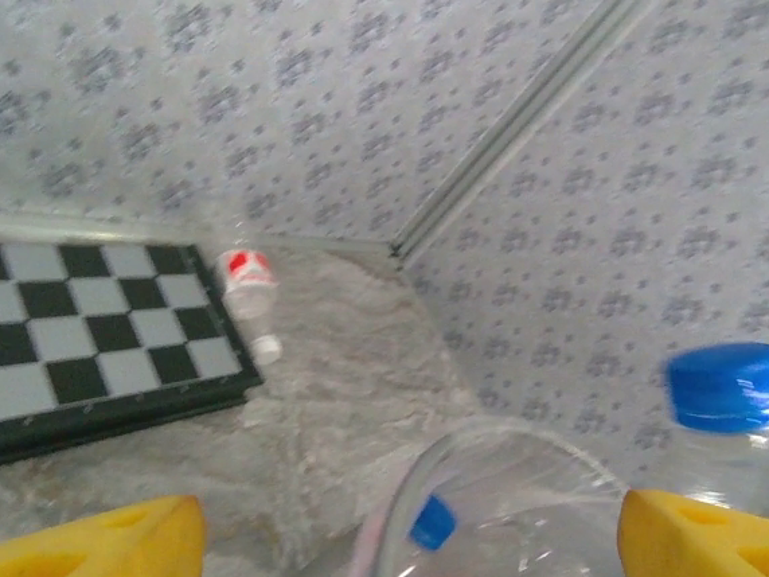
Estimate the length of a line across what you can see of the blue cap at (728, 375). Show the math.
Actual size ≈ 2.5 cm
Opposite edges: (724, 345), (738, 431)
Size in pixels = √((738 − 724)² + (431 − 345)²) = 87 px
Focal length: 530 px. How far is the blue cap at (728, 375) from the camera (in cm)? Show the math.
Depth = focal length × actual size ÷ size in pixels = 530 × 2.5 ÷ 87 = 15.2 cm
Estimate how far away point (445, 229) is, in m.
0.911
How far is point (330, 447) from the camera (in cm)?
57.4
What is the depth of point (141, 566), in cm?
7.4
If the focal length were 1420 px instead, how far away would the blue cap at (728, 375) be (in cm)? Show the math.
Depth = focal length × actual size ÷ size in pixels = 1420 × 2.5 ÷ 87 = 40.8 cm
